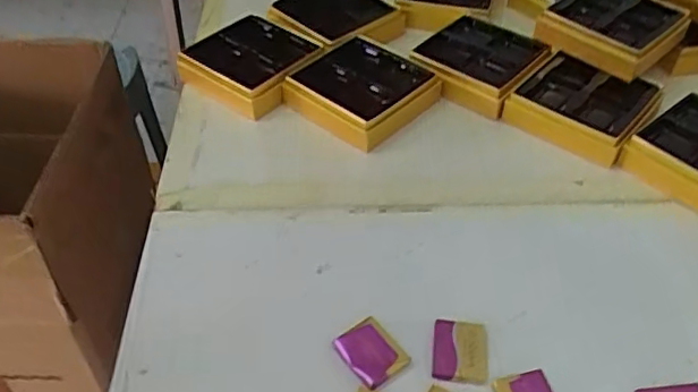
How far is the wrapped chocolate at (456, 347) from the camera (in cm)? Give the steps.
Edges: (459, 321), (459, 382)
Actual size ≈ 3.7 cm
Size in the image = 382 - 321 = 61 px
Focal length ≈ 660 px
Depth = focal length × actual size / size in the image = 660 × 3.7 / 61 = 40.0 cm
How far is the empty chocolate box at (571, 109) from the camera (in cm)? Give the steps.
Edges: (501, 118), (661, 88)
Actual size ≈ 13.5 cm
Size in the image = √((661 - 501)² + (118 - 88)²) = 163 px
Depth = focal length × actual size / size in the image = 660 × 13.5 / 163 = 54.7 cm
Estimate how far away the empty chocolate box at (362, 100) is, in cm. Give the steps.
Edges: (282, 93), (441, 81)
Actual size ≈ 13.6 cm
Size in the image = √((441 - 282)² + (93 - 81)²) = 159 px
Depth = focal length × actual size / size in the image = 660 × 13.6 / 159 = 56.5 cm
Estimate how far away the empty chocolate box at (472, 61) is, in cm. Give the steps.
Edges: (414, 47), (499, 116)
Actual size ≈ 9.7 cm
Size in the image = √((499 - 414)² + (116 - 47)²) = 109 px
Depth = focal length × actual size / size in the image = 660 × 9.7 / 109 = 58.7 cm
